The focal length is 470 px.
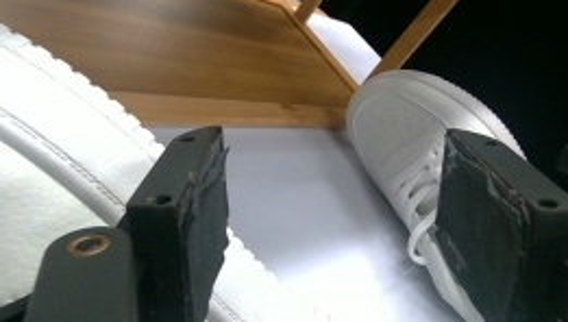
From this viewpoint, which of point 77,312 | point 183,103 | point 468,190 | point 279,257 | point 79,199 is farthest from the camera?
point 183,103

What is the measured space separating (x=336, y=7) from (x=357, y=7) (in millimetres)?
87

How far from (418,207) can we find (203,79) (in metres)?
0.190

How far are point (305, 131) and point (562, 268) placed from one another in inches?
13.33

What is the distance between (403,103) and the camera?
0.375 metres

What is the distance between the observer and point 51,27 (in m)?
0.306

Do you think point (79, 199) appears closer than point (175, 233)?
No

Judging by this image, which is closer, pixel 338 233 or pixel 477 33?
pixel 338 233

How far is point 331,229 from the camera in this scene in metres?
0.331

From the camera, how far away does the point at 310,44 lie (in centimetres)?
55.9

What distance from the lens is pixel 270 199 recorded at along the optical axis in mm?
315

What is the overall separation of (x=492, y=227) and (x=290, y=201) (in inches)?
9.59

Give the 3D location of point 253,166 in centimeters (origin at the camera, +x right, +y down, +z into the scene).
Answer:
(-2.1, 0.4, 33.1)

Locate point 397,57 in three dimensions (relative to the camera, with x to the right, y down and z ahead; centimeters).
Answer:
(12.1, -11.0, 49.9)

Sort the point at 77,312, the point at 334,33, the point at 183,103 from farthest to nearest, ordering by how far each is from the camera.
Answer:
the point at 334,33 > the point at 183,103 > the point at 77,312

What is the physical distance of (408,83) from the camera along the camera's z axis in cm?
38.2

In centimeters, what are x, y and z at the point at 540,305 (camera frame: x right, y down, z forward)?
(4.4, 2.5, 7.8)

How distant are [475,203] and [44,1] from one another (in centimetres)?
32.4

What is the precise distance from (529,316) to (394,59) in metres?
0.449

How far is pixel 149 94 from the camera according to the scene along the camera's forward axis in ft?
1.032

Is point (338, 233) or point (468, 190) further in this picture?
point (338, 233)

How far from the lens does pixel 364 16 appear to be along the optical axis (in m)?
1.556

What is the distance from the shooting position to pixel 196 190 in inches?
3.39
